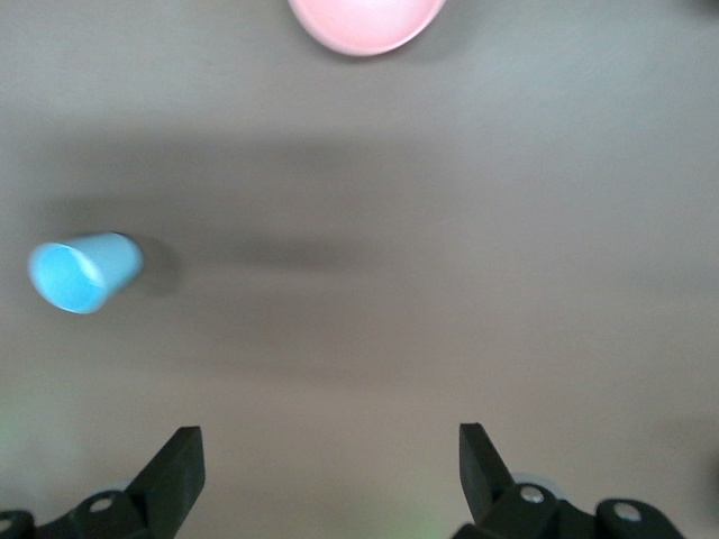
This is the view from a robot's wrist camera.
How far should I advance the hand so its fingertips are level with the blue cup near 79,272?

Around 321 millimetres

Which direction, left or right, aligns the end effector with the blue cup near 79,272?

Left

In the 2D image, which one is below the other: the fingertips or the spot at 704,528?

The spot at 704,528

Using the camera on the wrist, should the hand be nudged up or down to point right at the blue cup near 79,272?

Up

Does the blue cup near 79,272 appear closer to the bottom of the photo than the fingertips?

No

